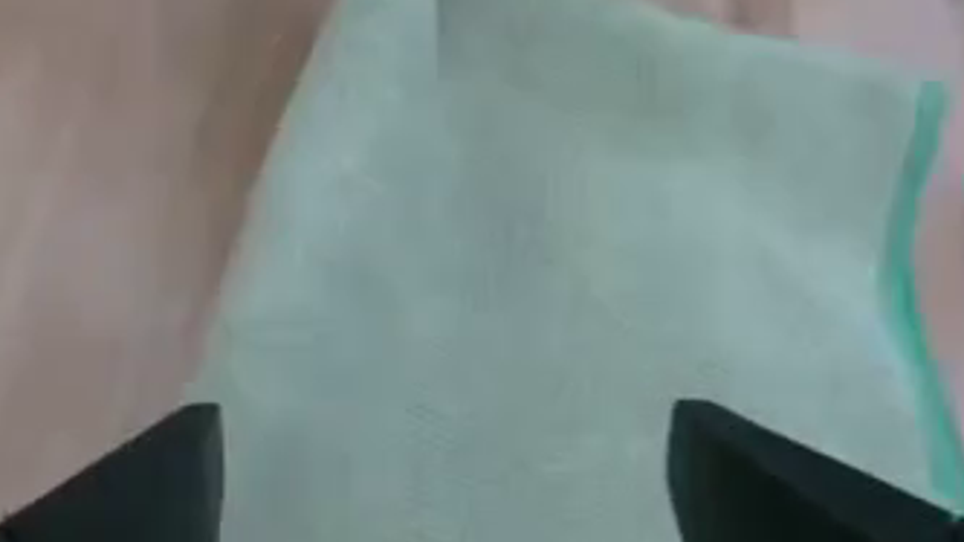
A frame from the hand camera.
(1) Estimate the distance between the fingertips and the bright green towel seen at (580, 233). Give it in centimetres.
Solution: 12.0
